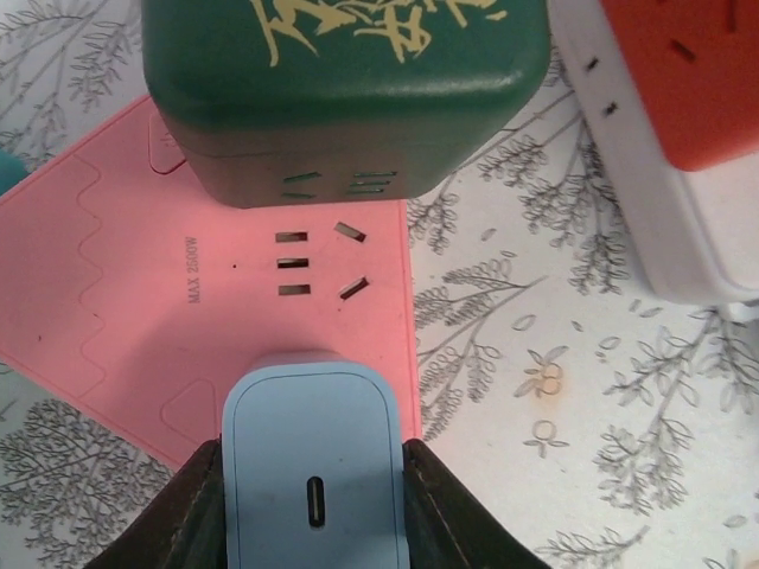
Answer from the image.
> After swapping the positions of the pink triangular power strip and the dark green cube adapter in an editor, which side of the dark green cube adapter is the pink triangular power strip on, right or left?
right
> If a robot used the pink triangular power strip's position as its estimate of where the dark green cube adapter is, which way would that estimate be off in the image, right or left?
left
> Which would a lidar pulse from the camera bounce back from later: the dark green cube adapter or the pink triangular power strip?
the pink triangular power strip
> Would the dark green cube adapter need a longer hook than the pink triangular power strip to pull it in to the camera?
no
